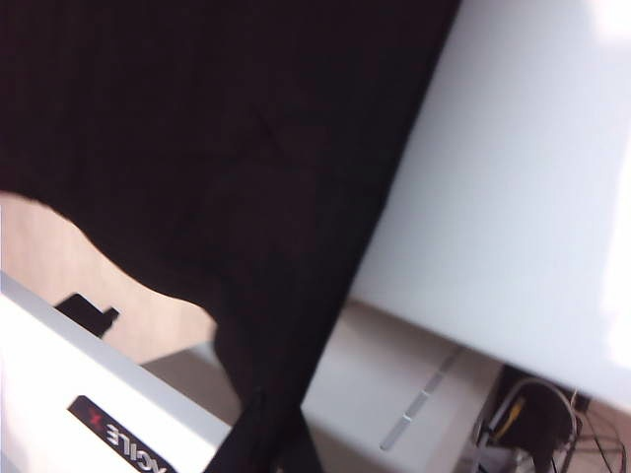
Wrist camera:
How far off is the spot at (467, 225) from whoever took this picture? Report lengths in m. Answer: around 0.143 m
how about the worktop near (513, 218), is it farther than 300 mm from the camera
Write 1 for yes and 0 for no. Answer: 0
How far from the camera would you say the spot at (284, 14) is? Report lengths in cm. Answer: around 16.4 cm
